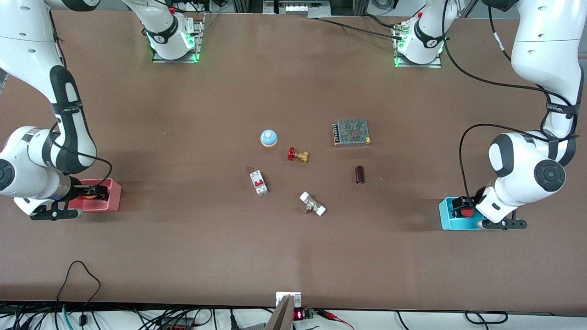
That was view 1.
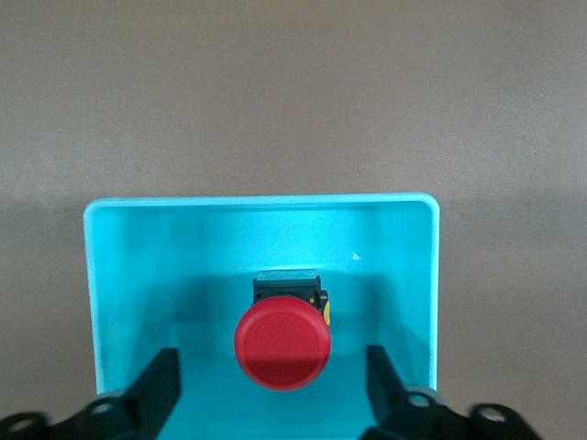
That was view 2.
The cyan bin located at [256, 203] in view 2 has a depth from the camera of 195 mm.
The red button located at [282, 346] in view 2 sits 150 mm from the camera.
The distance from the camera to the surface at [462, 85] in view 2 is 209 mm.
